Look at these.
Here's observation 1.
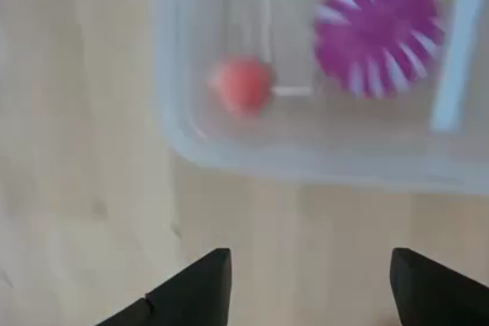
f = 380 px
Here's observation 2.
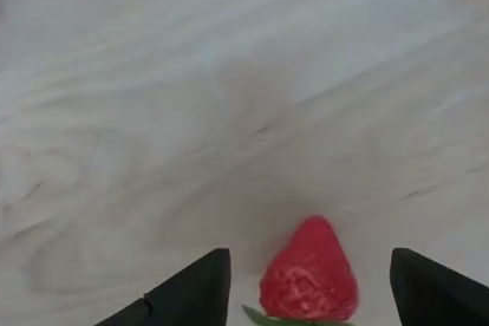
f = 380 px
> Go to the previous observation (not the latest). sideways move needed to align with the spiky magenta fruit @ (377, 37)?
right: 3.0 centimetres
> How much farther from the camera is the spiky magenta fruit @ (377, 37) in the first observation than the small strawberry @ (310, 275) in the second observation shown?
4.9 centimetres
